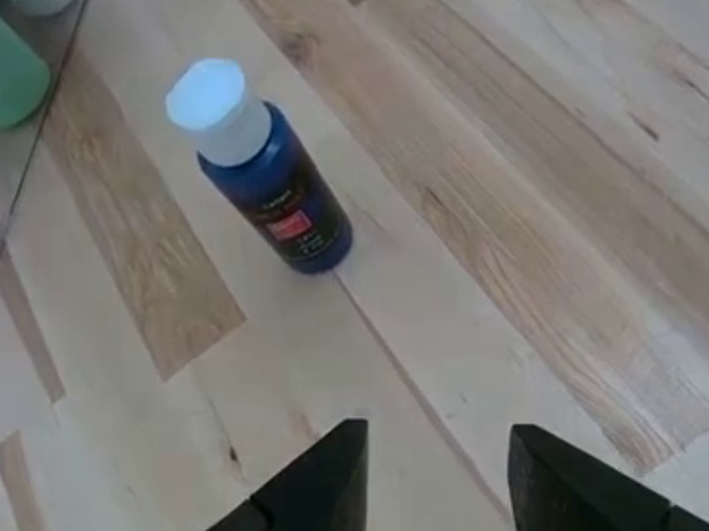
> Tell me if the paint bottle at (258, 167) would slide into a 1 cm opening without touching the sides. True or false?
False
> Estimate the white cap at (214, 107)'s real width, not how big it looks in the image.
2.2 cm
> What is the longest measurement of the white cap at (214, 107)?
3.2 cm
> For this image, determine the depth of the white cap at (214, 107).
19.3 cm
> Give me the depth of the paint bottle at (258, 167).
21.2 cm
